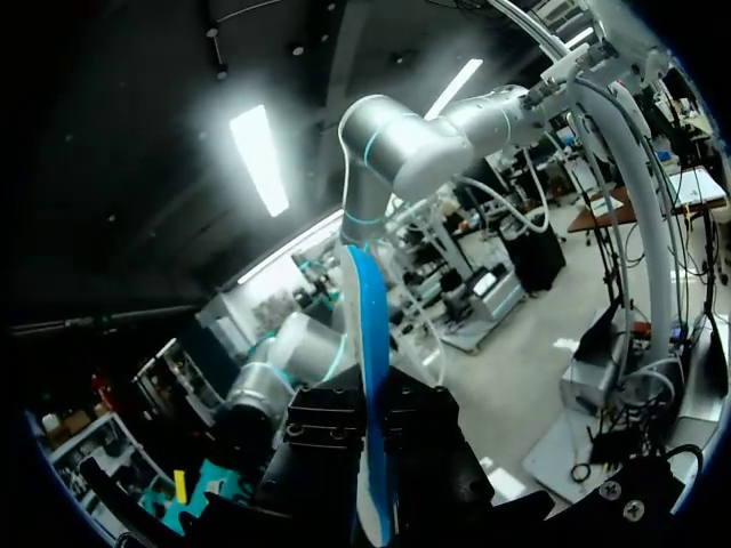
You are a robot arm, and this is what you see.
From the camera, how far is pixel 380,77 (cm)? 236.4 centimetres
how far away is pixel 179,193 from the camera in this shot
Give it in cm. 222.8 centimetres
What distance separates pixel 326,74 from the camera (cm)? 188.4 centimetres
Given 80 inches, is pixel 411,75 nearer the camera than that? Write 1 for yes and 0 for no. 0
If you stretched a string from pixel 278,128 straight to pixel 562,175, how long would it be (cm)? 458.3 centimetres
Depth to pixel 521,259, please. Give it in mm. 1757 millimetres
